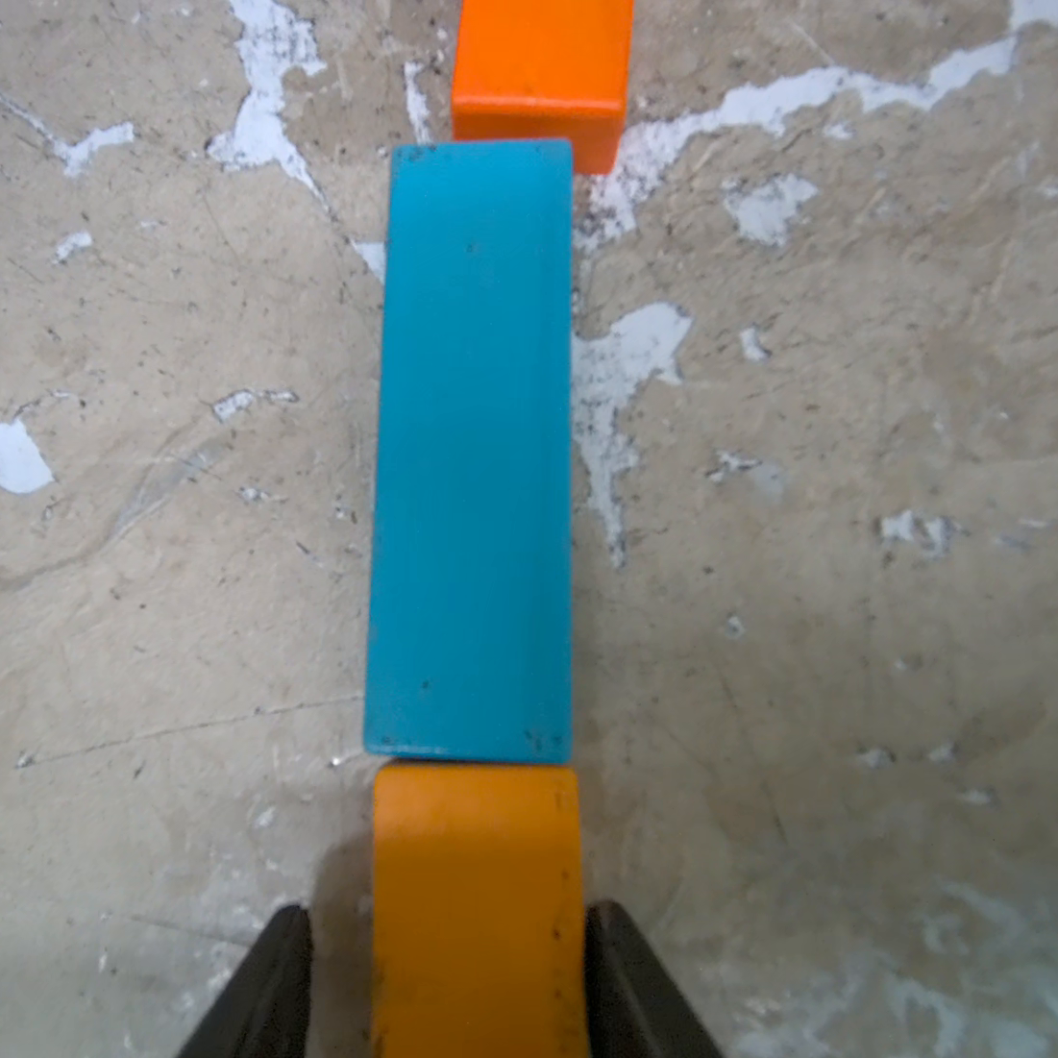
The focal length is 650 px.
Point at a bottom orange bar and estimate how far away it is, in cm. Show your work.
Location: (479, 947)
Edges: (373, 957), (582, 957)
Span in pixels = 582 - 373 = 209 px
Physical span ≈ 2.8 cm
Depth = focal length · physical span / span in pixels = 650 · 2.8 / 209 = 8.7 cm
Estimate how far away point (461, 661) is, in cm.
9.2
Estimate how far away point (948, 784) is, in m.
0.10
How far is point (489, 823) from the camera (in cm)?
8.8
